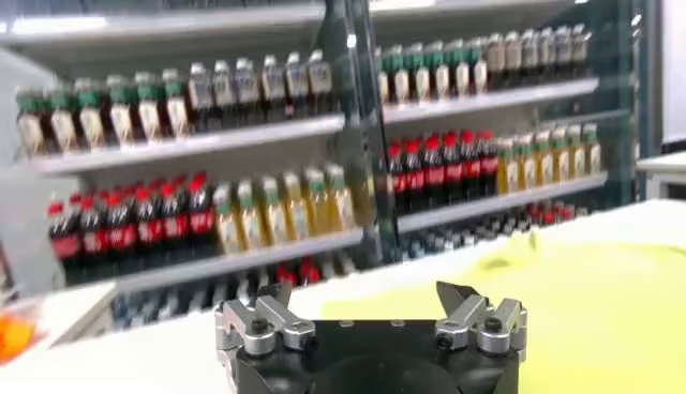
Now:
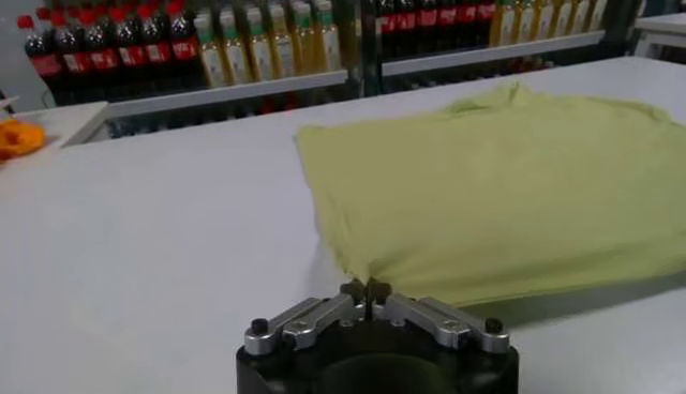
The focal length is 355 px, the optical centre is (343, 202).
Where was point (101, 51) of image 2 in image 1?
[120, 230]
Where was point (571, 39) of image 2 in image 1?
[577, 182]
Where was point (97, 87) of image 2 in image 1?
[110, 263]
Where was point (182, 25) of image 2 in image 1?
[201, 200]
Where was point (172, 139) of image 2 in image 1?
[174, 333]
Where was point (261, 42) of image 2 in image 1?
[276, 210]
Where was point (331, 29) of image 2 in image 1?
[344, 194]
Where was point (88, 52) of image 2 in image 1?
[108, 232]
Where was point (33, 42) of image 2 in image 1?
[58, 226]
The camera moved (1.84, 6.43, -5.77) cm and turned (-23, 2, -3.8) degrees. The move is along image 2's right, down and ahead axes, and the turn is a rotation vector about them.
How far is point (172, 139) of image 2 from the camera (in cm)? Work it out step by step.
Same point in image 1: (174, 333)
Lens distortion: small
Without the rotation = (174, 333) rotated by (23, -2, 3.8) degrees = (165, 175)
Parallax in y = 175 - 139 = 36 px
Pixels from centre = 175 - 202 = -27 px
Depth = (focal length * move down - pixels from centre * move ahead) / parallax = (355 * 6.43 - (-27) * (-5.77)) / 36 = (2282.65 - 155.79) / 36 = 2126.86 / 36 = 59.1 cm
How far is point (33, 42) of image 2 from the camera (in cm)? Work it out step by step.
Same point in image 1: (58, 226)
Lens distortion: small
Without the rotation = (58, 226) rotated by (23, -2, 3.8) degrees = (20, 55)
Parallax in x = 20 - 33 = -13 px
Pixels from centre = 20 - 343 = -323 px
Depth = (focal length * move right - pixels from centre * move ahead) / parallax = (355 * 1.84 - (-323) * (-5.77)) / (-13) = (653.2 - 1863.71) / (-13) = -1210.51 / (-13) = 93.1 cm
